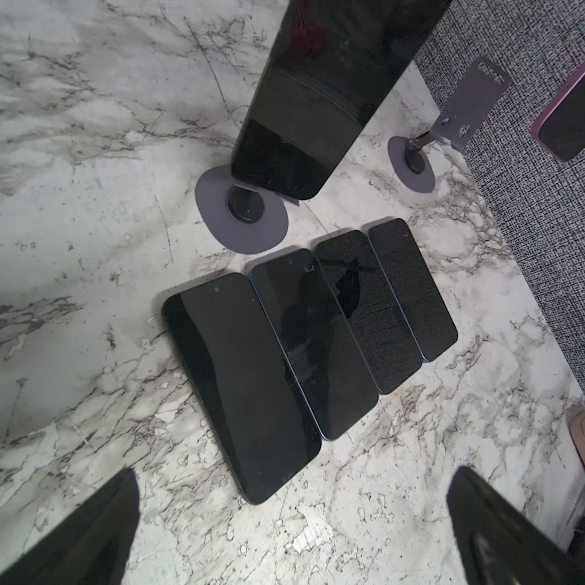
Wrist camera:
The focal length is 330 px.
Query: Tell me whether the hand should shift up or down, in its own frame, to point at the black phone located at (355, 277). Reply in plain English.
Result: For pointing at the black phone located at (355, 277), the required vertical shift in gripper coordinates is down.
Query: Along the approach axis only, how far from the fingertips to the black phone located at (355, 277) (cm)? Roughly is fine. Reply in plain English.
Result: The along-axis distance from the fingertips to the black phone located at (355, 277) works out to 23 cm.
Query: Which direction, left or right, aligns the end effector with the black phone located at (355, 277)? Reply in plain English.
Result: To grasp the black phone located at (355, 277), the jaws have to slide right.
